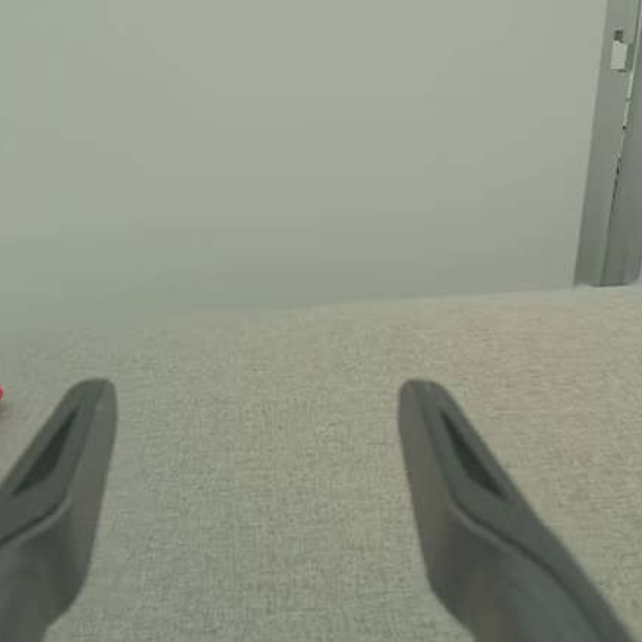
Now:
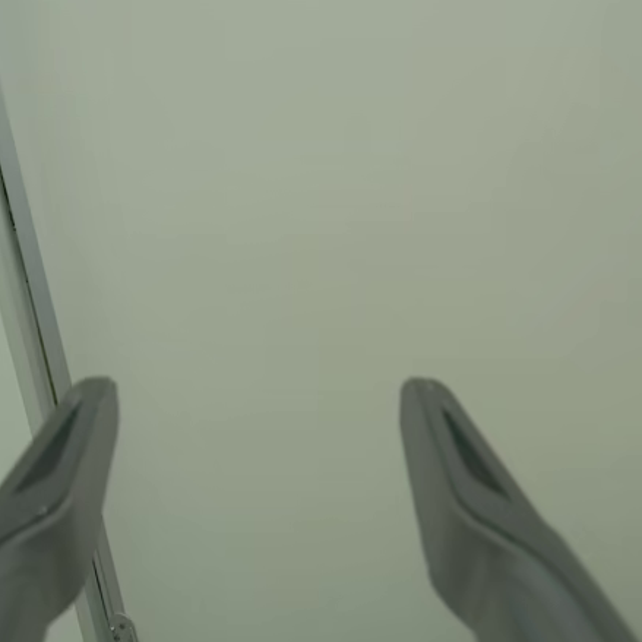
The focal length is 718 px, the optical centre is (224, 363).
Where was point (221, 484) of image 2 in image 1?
out of view
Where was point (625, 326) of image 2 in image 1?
out of view
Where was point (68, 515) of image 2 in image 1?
on the gripper
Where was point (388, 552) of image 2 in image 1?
[43, 249]
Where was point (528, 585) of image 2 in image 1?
on the gripper
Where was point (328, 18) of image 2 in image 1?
out of view
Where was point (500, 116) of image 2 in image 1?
out of view
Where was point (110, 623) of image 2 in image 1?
out of view
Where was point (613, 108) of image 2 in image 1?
out of view
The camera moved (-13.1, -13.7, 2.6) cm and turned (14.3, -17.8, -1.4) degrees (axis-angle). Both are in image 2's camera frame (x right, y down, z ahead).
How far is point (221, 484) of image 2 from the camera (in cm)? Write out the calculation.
Same point in image 1: out of view, so can't triangulate
Depth ≈ 86.5 cm
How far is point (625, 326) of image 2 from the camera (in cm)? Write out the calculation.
Same point in image 1: out of view, so can't triangulate
Depth ≈ 67.6 cm
